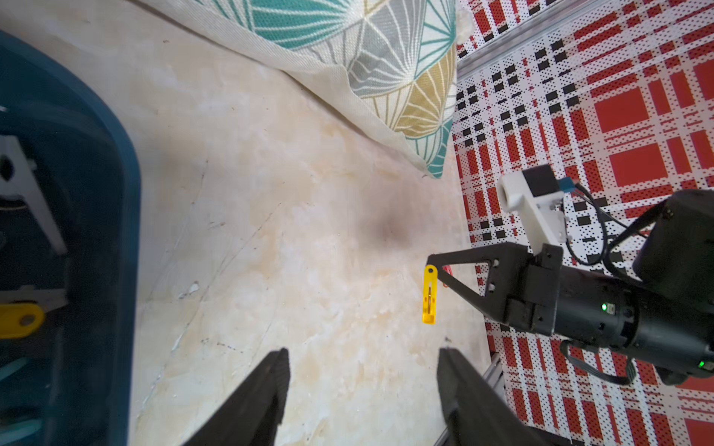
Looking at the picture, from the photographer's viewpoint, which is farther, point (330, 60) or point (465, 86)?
point (465, 86)

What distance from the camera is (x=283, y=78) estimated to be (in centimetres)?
27.2

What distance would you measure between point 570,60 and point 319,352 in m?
0.786

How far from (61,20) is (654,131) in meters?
0.836

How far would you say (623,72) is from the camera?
51.8cm

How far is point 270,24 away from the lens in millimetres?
151

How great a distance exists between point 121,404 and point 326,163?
0.244 meters

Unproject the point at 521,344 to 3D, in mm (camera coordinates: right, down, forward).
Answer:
(403, 279, 616)

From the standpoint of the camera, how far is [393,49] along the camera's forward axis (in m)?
0.194

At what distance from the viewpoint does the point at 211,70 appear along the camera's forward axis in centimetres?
21.4

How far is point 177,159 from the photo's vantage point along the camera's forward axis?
7.26 inches

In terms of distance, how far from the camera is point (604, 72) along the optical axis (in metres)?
0.538

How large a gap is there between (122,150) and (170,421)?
15.0 centimetres

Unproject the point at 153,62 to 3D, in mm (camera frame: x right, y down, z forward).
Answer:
(-146, -108, 183)

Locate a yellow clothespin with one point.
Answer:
(429, 296)

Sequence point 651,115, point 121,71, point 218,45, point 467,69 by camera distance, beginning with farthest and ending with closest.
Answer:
1. point 467,69
2. point 651,115
3. point 218,45
4. point 121,71

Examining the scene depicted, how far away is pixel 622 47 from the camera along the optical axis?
0.520m
